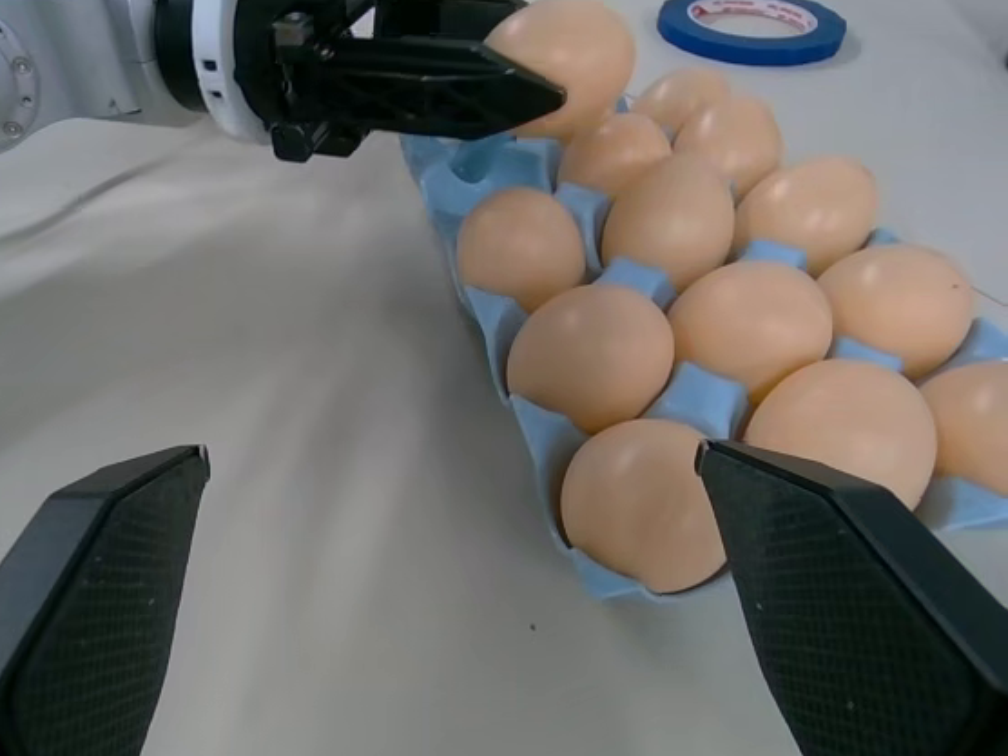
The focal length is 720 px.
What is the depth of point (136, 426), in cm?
23.5
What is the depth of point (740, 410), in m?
0.202
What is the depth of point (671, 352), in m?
0.208
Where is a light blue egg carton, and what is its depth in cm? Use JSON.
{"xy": [455, 174], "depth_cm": 28.3}
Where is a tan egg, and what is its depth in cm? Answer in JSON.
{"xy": [588, 361], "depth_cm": 20.4}
